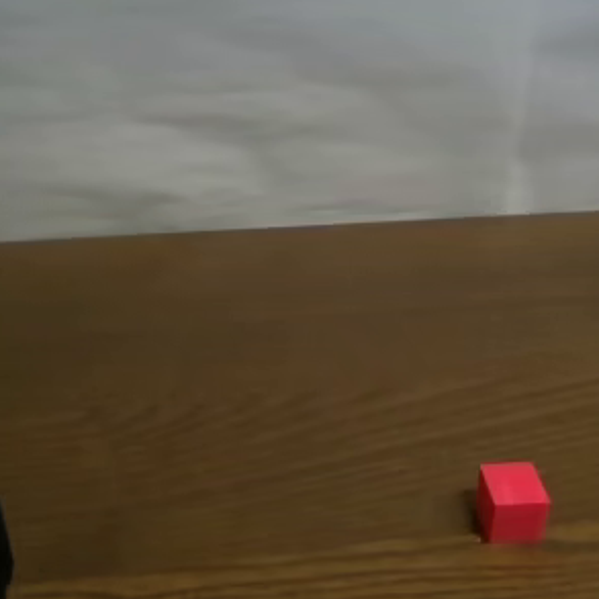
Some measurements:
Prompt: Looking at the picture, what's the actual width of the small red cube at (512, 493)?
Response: 3.4 centimeters

